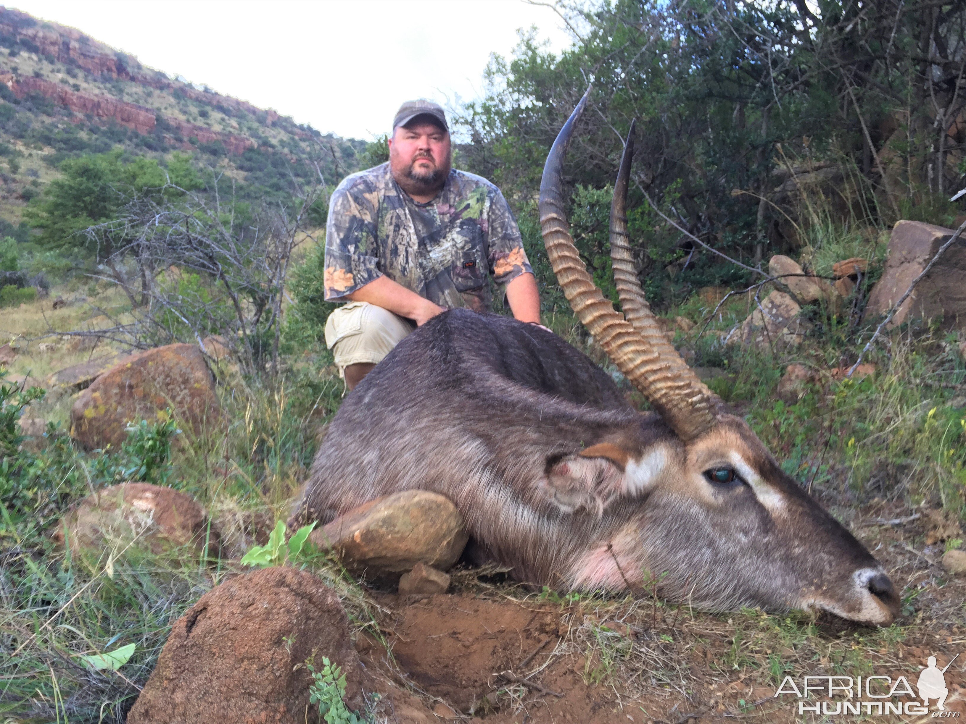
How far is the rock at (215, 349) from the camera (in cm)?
587.9
